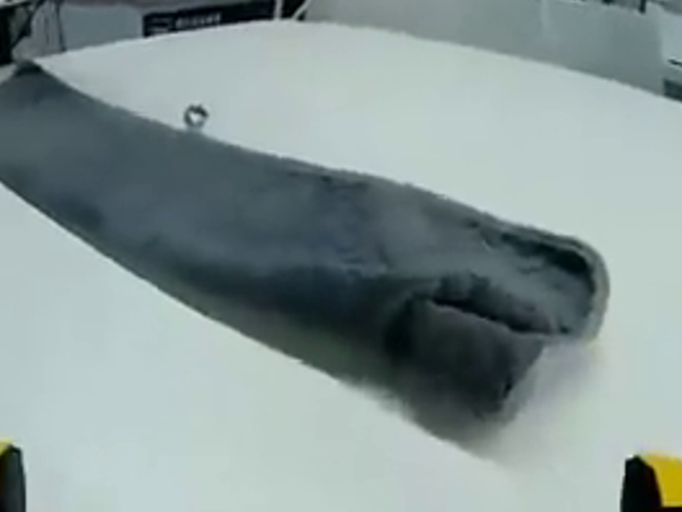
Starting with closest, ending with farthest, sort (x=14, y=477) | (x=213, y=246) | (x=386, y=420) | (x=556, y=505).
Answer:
(x=14, y=477) → (x=556, y=505) → (x=386, y=420) → (x=213, y=246)

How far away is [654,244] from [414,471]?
29.8 cm

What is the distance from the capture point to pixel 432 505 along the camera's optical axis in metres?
0.191

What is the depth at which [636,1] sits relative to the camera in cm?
213.0

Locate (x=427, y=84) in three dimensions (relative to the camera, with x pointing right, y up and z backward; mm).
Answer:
(133, 259, -793)

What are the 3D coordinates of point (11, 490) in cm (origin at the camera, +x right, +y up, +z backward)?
(-6.5, -4.9, -8.8)

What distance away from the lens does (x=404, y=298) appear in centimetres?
23.7

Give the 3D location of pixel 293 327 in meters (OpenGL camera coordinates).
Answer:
(-0.023, -0.035, -0.267)

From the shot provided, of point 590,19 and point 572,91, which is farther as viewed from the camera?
point 590,19

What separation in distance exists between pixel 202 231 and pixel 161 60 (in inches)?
24.33

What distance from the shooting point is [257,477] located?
0.198m

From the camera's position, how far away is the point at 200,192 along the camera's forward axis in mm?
384

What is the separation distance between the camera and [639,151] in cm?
59.7

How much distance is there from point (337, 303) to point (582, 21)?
1520mm

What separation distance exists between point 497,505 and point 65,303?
238mm

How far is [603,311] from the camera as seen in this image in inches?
10.95

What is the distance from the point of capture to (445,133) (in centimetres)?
58.1

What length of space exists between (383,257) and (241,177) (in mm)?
157

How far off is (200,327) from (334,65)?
676 mm

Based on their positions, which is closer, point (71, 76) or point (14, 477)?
point (14, 477)

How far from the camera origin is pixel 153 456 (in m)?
0.200

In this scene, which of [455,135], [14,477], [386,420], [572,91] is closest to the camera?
[14,477]
